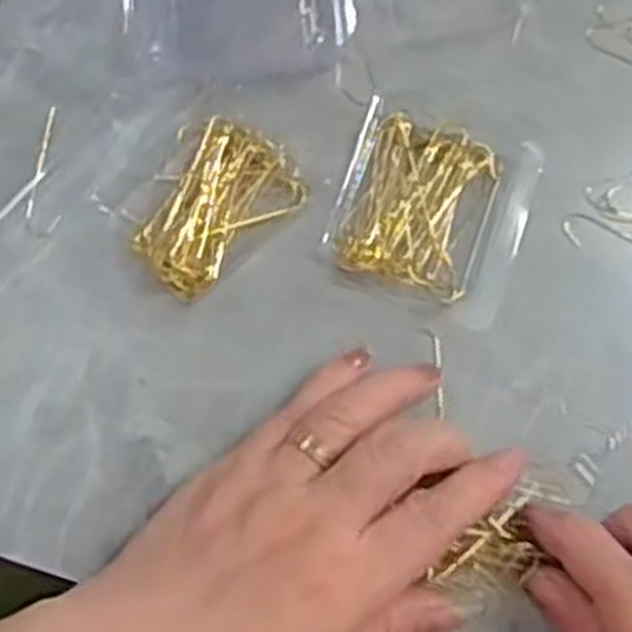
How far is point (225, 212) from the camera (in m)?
0.380
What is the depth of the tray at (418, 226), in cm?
38.3
